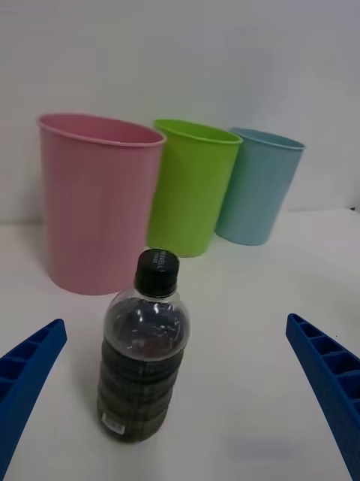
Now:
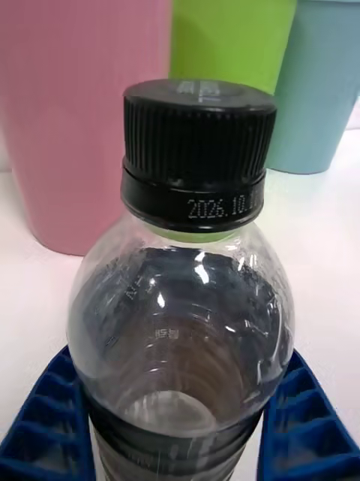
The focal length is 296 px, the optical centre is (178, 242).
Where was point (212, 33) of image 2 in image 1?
[185, 159]
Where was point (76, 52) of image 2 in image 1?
[106, 183]
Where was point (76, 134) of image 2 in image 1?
[97, 222]
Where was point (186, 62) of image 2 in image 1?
[167, 172]
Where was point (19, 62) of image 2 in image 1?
[73, 184]
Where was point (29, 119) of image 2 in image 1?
[71, 210]
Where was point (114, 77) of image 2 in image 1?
[124, 195]
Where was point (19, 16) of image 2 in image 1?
[80, 166]
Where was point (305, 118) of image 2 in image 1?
[247, 208]
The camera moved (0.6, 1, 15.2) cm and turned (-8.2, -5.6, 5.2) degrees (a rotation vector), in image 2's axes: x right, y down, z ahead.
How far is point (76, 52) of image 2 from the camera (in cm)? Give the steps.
Same point in image 1: (106, 183)
Lens distortion: small
With the camera's turn undone = (106, 183) rotated by (8.2, 5.6, -5.2) degrees = (127, 145)
Shift in y = 145 − 52 = 93 px
Pixels from centre = 145 − 242 = -97 px
Depth = (focal length × move down − pixels from centre × move ahead) / shift = (296 × 1 − (-97) × 15.2) / 93 = (296 − (-1474.4)) / 93 = 1770.4 / 93 = 19.0 cm
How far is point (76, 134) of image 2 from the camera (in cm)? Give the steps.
Same point in image 1: (97, 222)
Lens distortion: small
With the camera's turn undone = (97, 222) rotated by (8.2, 5.6, -5.2) degrees = (123, 186)
Shift in y = 186 − 134 = 52 px
Pixels from centre = 186 − 242 = -56 px
Depth = (focal length × move down − pixels from centre × move ahead) / shift = (296 × 1 − (-56) × 15.2) / 52 = (296 − (-851.2)) / 52 = 1147.2 / 52 = 22.1 cm
